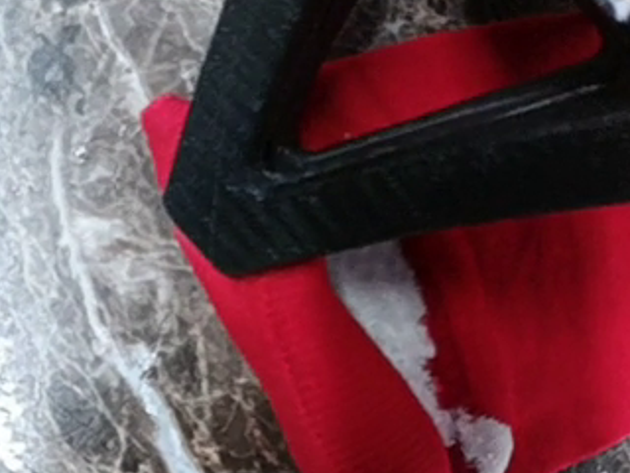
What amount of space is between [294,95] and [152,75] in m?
0.035

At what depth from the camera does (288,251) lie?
87mm

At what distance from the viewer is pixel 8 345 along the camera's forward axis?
0.326ft

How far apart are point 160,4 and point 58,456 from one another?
0.245ft

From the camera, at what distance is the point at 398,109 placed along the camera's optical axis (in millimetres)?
105

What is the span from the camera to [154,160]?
96 millimetres

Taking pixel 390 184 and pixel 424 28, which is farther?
pixel 424 28

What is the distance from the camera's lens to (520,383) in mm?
108

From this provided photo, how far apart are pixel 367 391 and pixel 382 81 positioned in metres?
0.048

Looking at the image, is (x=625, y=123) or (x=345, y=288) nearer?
(x=625, y=123)

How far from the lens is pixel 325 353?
0.318ft

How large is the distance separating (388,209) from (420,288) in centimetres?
3.2

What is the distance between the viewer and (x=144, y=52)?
0.340 ft

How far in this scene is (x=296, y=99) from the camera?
0.081 metres

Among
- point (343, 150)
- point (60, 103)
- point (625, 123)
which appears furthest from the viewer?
point (60, 103)

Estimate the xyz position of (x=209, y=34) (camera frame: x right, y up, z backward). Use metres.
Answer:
(-0.017, 0.033, -0.106)

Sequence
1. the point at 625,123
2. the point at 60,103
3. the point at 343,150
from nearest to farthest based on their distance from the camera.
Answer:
the point at 625,123, the point at 343,150, the point at 60,103

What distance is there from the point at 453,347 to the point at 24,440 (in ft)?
0.236

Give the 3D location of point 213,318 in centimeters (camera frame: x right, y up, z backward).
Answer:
(-1.6, -1.3, -10.6)

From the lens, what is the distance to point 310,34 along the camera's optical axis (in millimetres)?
73

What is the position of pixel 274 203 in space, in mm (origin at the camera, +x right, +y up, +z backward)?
(-5, 4, -83)

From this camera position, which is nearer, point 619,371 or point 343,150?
point 343,150
